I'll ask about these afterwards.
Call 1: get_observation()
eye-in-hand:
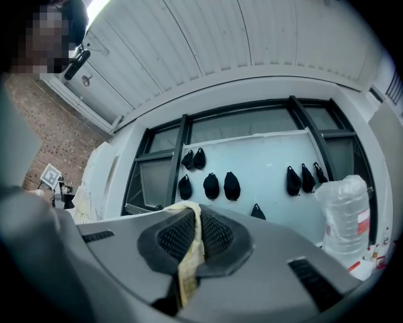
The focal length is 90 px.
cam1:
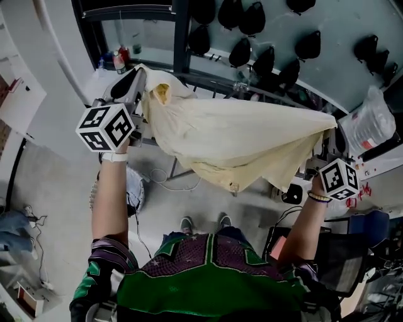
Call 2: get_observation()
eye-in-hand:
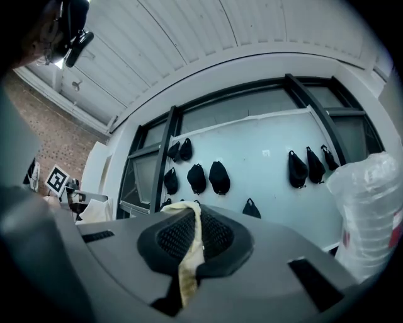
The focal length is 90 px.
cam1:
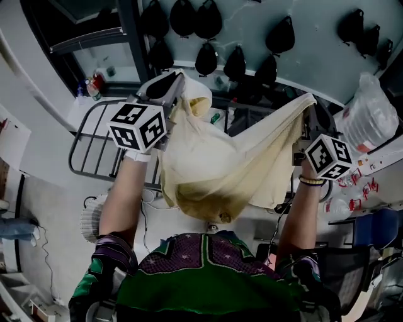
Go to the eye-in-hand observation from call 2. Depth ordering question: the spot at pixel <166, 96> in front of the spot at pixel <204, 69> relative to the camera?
No.
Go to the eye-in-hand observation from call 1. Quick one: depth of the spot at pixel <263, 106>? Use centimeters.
116.3 cm.
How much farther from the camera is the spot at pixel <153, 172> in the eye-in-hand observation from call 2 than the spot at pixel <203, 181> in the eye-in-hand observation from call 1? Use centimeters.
26.9 cm.
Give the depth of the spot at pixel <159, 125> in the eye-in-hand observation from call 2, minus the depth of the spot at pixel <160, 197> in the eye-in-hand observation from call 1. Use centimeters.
39.1 cm.
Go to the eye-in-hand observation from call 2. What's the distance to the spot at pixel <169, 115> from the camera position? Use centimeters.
128.3 cm.
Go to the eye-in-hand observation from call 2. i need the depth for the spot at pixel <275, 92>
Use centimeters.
89.2 cm.
